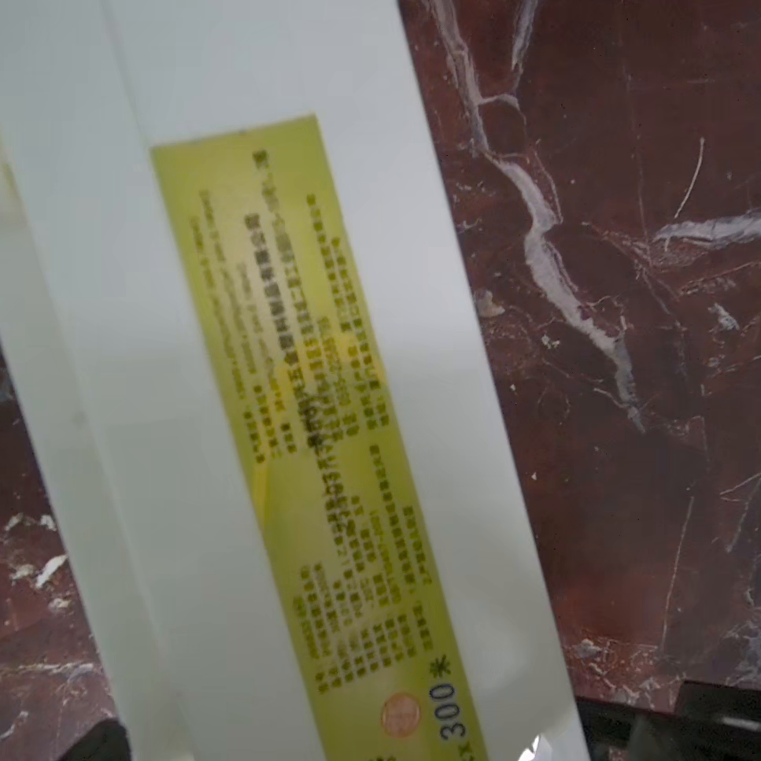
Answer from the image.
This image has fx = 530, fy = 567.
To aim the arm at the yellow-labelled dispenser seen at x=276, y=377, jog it 2cm to the left and 6cm up.
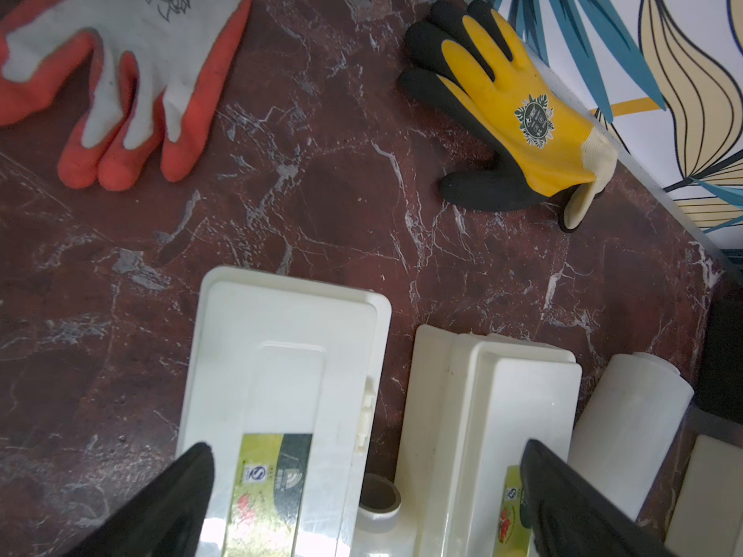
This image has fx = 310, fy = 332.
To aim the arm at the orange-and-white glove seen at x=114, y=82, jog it 13cm to the left and 10cm up.
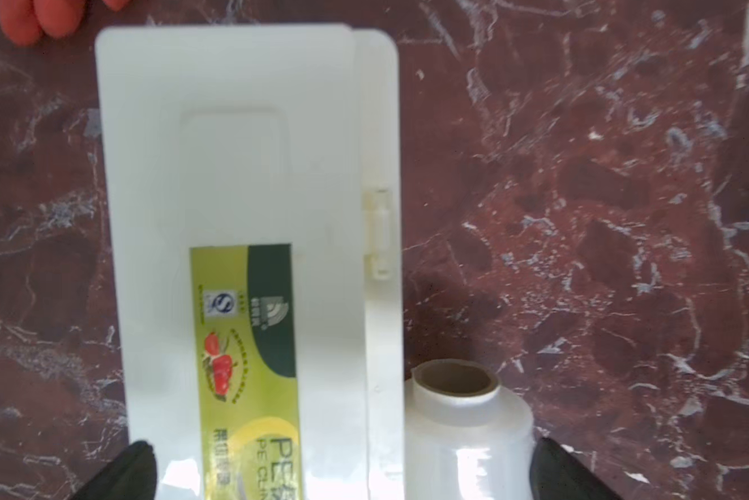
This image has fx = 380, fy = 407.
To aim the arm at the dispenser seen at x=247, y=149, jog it 3cm to the left and 6cm up.
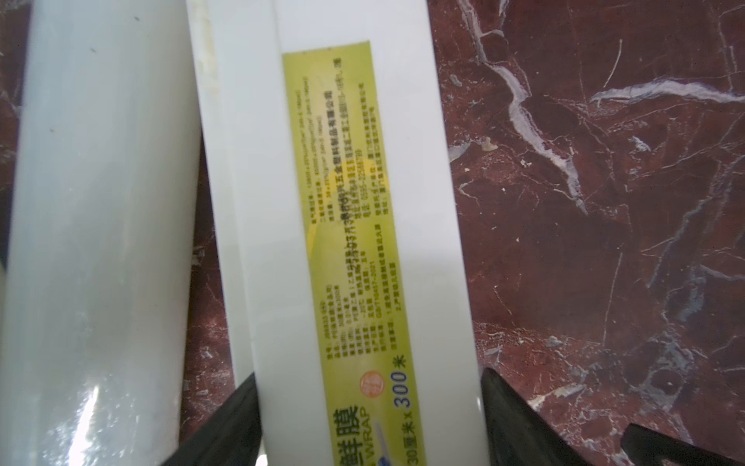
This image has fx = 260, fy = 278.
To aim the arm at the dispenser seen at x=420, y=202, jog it 1cm to the right and 6cm up.
